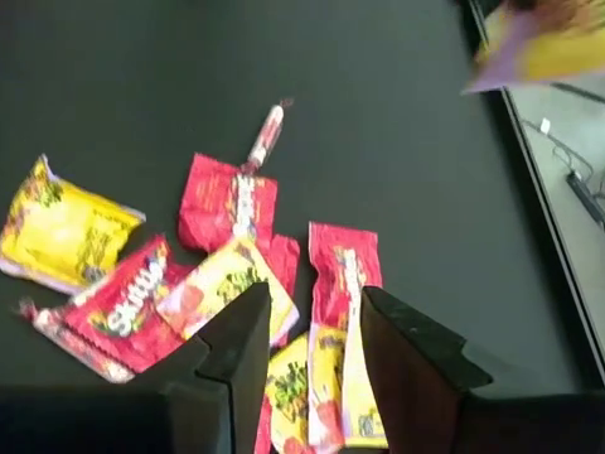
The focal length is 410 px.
depth reading for the surface at (57, 215) = 24.8 centimetres
camera-to-surface at (296, 154) distance = 37.1 centimetres
the surface at (417, 356) range from camera = 7.0 centimetres
